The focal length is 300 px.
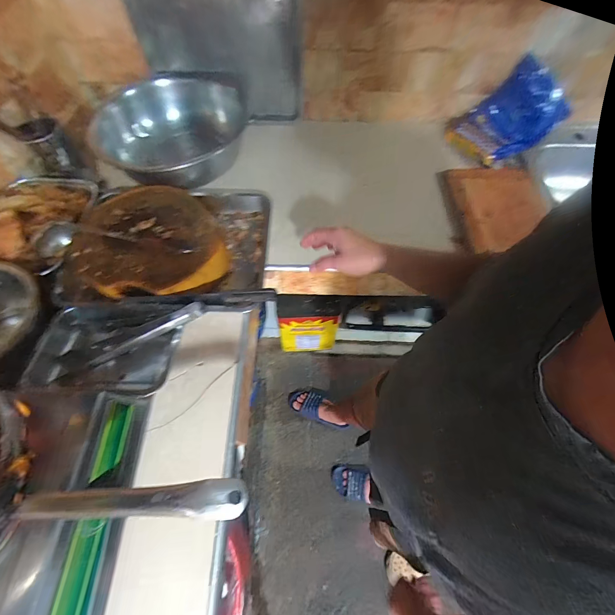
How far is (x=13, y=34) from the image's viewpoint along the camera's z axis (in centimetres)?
72.0

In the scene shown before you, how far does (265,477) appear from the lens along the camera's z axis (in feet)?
4.040

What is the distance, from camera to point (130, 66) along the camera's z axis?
88.1 centimetres

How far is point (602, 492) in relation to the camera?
0.480 ft

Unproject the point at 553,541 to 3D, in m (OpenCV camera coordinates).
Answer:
(0.130, 0.124, 0.162)

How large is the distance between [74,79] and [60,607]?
1156 mm

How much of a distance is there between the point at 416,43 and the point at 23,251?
1.008 m

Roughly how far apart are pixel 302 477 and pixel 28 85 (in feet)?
5.026

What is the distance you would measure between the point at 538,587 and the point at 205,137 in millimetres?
1059

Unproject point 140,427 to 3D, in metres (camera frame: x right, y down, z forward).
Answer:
(-0.295, 0.212, 0.539)

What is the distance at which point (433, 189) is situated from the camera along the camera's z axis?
3.546 ft

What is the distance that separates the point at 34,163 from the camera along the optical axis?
728 mm

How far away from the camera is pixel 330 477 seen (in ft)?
4.181

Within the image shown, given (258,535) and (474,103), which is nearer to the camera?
(474,103)

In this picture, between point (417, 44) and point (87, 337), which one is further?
point (417, 44)

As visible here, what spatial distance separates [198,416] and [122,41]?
3.264 feet

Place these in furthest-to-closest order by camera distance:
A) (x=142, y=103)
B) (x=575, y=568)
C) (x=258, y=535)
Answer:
(x=258, y=535), (x=142, y=103), (x=575, y=568)

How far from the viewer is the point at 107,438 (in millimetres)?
487

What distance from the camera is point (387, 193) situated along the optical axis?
1.089 m

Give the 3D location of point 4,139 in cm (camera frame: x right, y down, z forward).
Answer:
(-64.9, -36.0, 65.3)

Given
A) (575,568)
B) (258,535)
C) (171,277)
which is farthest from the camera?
(258,535)

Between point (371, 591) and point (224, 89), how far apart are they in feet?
5.609

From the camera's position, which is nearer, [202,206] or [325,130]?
[202,206]
